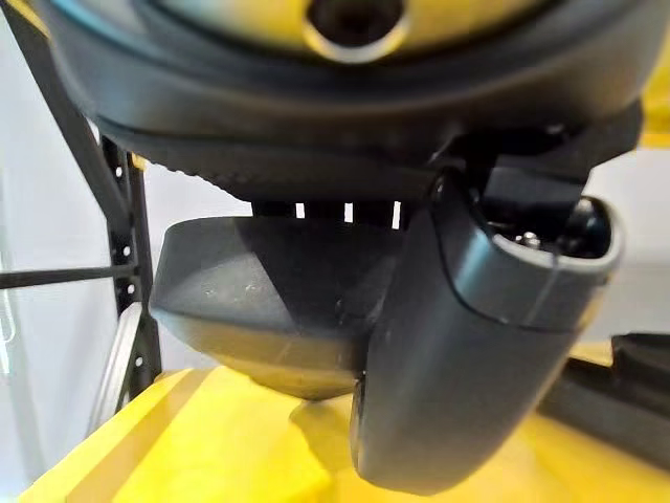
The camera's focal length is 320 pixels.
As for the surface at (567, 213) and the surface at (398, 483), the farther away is the surface at (398, 483).
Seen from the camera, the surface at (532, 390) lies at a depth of 3 in.
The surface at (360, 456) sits 4 in from the camera.
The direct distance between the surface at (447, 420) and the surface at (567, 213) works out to 2 in.
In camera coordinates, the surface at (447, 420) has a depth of 3 in.
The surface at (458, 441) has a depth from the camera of 3 in.
